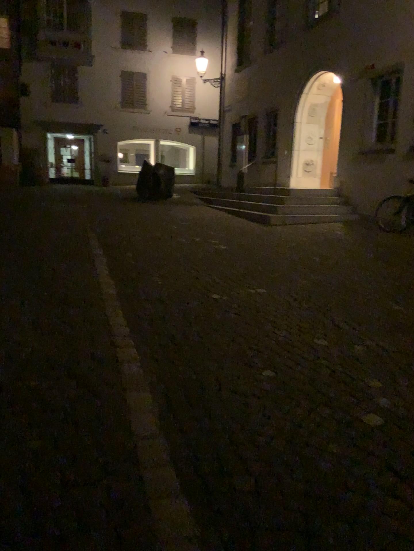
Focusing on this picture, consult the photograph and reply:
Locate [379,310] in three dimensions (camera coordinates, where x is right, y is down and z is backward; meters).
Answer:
(1.61, 0.38, -4.27)

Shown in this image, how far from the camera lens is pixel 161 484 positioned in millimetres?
1908

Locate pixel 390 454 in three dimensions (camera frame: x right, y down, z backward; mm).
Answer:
(860, 865, -2145)

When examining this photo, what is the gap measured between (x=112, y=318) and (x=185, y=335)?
66 centimetres

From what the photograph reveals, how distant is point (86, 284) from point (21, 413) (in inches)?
92.5

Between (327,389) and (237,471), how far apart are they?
3.18ft

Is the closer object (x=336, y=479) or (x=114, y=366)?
(x=336, y=479)

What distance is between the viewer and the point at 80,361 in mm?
2930

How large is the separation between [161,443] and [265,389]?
31.7 inches

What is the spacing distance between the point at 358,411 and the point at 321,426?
0.28 m

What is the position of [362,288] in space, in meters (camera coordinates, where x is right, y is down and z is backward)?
(1.67, 0.20, -4.91)

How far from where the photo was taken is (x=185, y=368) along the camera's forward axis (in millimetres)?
2988

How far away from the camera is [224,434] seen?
2.27 m

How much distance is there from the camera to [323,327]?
3.78 m

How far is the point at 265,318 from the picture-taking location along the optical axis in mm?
3934

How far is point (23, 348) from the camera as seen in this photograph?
3045 mm

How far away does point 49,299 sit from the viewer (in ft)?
13.4

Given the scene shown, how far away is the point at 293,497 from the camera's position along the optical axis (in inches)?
72.8

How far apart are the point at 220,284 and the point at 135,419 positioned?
2.63 m
